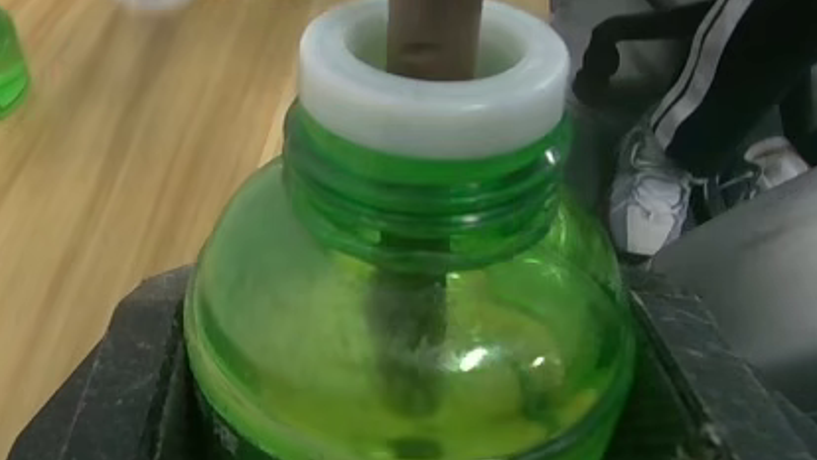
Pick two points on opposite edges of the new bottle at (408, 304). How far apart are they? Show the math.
Physical span ≈ 4.1 cm
Endpoints: (185, 346), (616, 266)
Apparent span = √((616 - 185)² + (346 - 266)²) = 438 px
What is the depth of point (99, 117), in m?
0.28
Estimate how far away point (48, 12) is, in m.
0.32
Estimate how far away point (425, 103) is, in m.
0.06
